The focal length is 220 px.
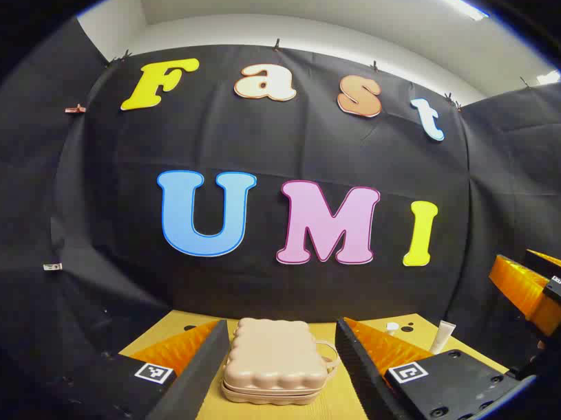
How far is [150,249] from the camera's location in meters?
0.69

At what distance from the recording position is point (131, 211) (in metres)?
0.68

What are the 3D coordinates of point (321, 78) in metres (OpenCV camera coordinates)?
(0.185, -0.700, 0.839)

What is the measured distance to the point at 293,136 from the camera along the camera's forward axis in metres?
0.78

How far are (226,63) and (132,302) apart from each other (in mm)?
1234

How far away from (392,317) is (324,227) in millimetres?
615

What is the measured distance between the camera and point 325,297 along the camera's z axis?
0.76m

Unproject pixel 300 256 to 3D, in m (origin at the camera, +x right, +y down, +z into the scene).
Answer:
(0.069, 0.180, 0.741)

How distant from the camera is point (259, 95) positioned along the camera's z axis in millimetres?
761

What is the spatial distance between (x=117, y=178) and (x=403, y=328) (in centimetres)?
136.0

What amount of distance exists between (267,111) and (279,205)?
42.0 cm

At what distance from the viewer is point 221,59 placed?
0.76 metres

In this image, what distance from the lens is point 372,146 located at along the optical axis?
83.2cm

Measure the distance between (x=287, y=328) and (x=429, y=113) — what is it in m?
1.31

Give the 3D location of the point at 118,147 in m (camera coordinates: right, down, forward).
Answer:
(-0.646, -0.296, 0.675)

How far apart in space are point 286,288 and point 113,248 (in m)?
0.70

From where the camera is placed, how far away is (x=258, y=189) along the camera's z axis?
749mm

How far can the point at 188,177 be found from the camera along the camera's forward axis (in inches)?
27.74
